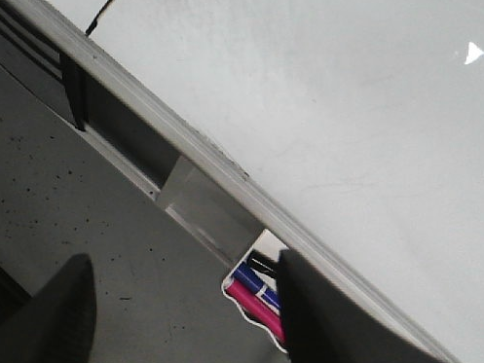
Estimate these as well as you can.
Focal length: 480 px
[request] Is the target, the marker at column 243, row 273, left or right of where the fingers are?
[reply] Right
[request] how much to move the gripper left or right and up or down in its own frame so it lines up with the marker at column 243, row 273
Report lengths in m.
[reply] Right: 0.057 m, down: 0.196 m
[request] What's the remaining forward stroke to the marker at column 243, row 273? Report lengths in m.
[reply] About 0.290 m
